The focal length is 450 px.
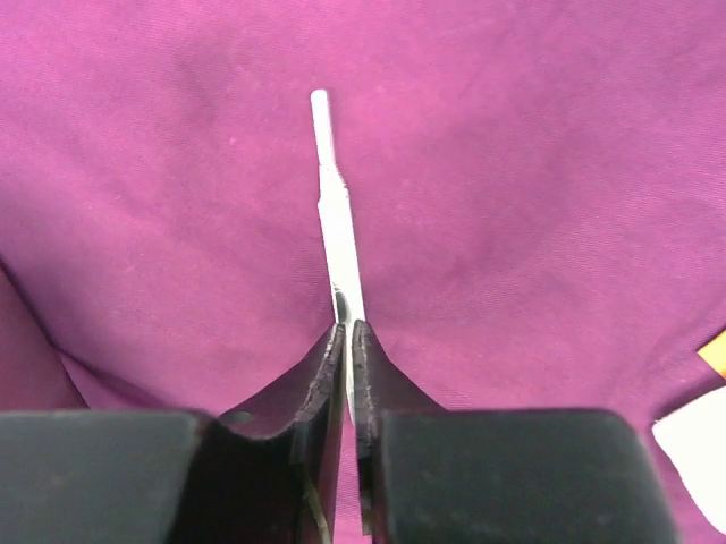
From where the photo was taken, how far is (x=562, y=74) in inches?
5.31

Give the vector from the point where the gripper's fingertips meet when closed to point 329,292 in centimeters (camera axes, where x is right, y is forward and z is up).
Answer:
(-0.7, 1.0, 1.3)

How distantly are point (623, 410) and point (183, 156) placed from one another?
0.622 ft

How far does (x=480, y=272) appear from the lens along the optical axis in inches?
6.20

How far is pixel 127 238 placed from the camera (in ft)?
0.50

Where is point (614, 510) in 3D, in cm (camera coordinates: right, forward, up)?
(1.6, 2.9, -1.6)

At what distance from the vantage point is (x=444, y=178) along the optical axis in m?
0.15

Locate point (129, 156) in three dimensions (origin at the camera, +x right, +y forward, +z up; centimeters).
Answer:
(-7.6, 14.3, 3.8)

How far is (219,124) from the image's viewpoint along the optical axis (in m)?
0.14

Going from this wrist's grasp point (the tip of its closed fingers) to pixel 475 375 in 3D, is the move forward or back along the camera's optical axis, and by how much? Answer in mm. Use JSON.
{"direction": "forward", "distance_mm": 23}

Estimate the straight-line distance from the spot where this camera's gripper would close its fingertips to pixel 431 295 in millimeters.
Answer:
33

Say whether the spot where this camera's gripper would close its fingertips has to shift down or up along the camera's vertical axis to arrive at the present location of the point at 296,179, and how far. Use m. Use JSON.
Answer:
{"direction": "up", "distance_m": 0.050}

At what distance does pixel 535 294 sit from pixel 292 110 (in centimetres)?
10.4

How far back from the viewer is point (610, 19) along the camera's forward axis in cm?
13.0

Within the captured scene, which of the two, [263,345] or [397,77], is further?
[263,345]

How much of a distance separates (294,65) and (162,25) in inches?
1.55

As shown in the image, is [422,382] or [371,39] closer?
[371,39]

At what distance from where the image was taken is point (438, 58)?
0.13m

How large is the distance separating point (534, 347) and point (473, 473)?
0.488ft

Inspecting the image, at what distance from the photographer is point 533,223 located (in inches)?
5.95

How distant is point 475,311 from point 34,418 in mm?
144

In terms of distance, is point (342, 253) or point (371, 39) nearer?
point (371, 39)

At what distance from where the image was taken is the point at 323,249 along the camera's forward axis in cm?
15.4

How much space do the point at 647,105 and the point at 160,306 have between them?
6.92 inches

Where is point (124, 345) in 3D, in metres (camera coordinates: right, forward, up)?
(-0.091, 0.168, -0.026)
